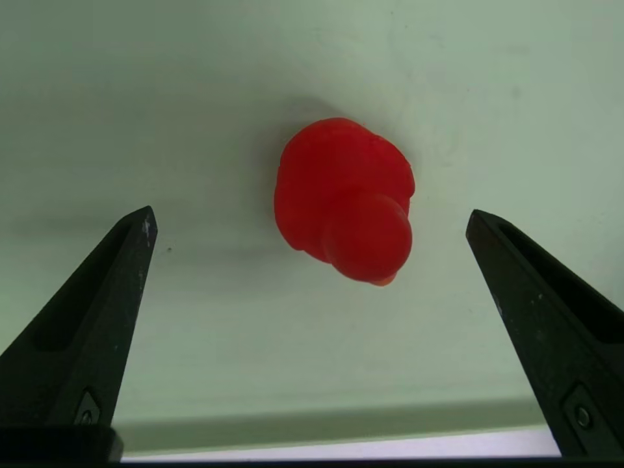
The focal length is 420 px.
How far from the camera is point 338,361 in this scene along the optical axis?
0.176m

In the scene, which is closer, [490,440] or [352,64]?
[352,64]

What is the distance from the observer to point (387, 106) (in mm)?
146

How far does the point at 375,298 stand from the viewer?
0.169 meters

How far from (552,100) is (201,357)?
16.2cm

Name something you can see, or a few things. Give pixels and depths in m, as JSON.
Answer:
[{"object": "green tray", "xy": [27, 117], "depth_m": 0.130}, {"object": "small red toy", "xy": [344, 198], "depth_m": 0.124}]

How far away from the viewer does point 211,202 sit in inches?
5.80

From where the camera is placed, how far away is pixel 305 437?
181 millimetres

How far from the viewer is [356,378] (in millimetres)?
180

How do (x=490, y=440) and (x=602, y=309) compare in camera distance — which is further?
(x=490, y=440)

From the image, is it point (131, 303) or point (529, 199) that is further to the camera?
point (529, 199)

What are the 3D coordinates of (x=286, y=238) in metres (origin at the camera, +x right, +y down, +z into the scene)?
(-0.009, 0.001, 0.140)

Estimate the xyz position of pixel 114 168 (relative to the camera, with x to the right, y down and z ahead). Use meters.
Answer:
(-0.068, -0.023, 0.139)

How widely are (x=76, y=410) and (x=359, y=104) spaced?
0.120 meters

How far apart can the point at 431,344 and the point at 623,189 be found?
0.094 m

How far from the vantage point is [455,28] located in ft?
0.462

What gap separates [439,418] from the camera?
0.625ft

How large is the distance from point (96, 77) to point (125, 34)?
16 millimetres
